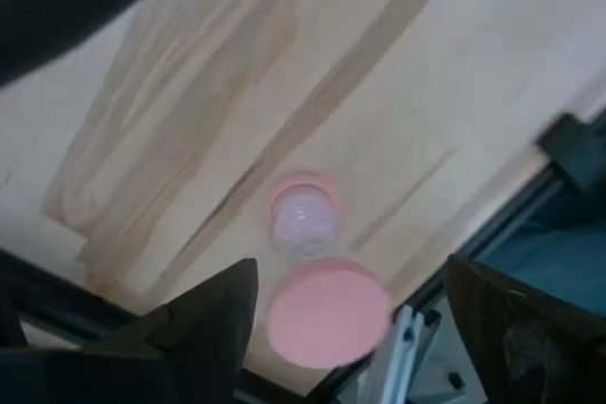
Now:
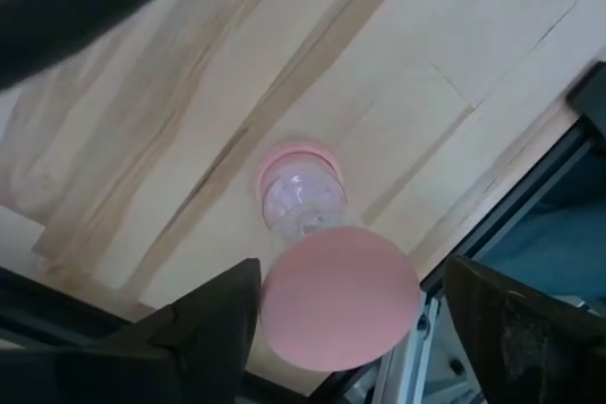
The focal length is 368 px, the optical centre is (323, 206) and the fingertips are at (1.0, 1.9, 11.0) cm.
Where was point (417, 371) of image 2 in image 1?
[400, 380]
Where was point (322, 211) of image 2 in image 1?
[316, 241]
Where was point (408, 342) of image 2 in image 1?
[393, 355]
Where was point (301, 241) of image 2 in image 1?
[299, 265]
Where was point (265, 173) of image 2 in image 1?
[274, 202]
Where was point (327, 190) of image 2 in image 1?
[324, 221]
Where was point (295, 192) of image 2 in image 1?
[297, 222]
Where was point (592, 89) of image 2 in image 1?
[560, 137]
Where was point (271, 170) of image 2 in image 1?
[279, 199]
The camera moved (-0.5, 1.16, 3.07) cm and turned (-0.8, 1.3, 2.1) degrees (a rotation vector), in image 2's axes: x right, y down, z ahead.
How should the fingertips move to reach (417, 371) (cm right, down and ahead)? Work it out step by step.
Same point in image 1: (400, 380)
Lens distortion: small
Without the rotation = (400, 380) rotated by (0.8, -1.3, -2.1) degrees = (397, 370)
Shift in x = 397 - 417 = -20 px
Pixels from centre = 397 - 323 = 74 px
Depth = (focal length · move right - pixels from centre · move ahead) / shift = (368 · (-0.5) - 74 · 3.07) / (-20) = (-184 - 227.18) / (-20) = -411.18 / (-20) = 20.6 cm
Right of the camera ≈ 5.3 cm
Down from the camera ≈ 9.4 cm
Offset = (right, down, depth) - fingertips = (5.3, 9.4, 20.6) - (1.0, 1.9, 11.0) = (4.3, 7.5, 9.6) cm
Between the fingers? no
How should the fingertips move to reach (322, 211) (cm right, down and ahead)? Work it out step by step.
Same point in image 1: (316, 241)
Lens distortion: small
Without the rotation = (316, 241) rotated by (0.8, -1.3, -2.1) degrees = (309, 236)
Shift in y = 236 - 211 = 25 px
Pixels from centre = 236 - 206 = 30 px
Depth = (focal length · move down - pixels from centre · move ahead) / shift = (368 · 1.16 - 30 · 3.07) / 25 = (426.88 - 92.1) / 25 = 334.78 / 25 = 13.4 cm
Right of the camera = (x - centre x) · depth / focal length = (322 - 323) · 13.4 / 368 = 0.0 cm
Down from the camera = (y - centre y) · depth / focal length = (211 - 206) · 13.4 / 368 = 0.2 cm
Offset = (right, down, depth) - fingertips = (0.0, 0.2, 13.4) - (1.0, 1.9, 11.0) = (-1.0, -1.7, 2.4) cm
Between the fingers? no
